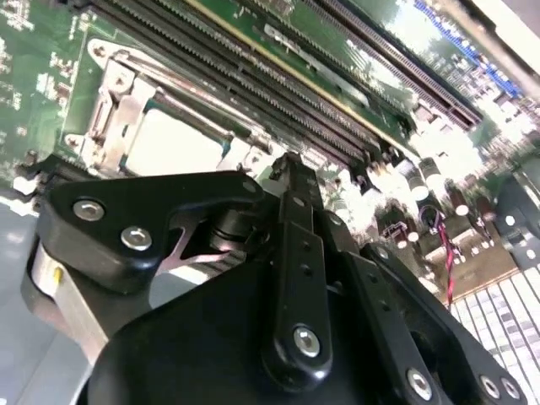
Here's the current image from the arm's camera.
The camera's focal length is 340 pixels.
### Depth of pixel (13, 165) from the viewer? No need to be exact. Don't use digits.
Nineteen centimetres

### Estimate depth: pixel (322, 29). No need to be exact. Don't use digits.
Thirteen centimetres

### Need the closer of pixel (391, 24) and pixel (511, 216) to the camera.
Pixel (391, 24)

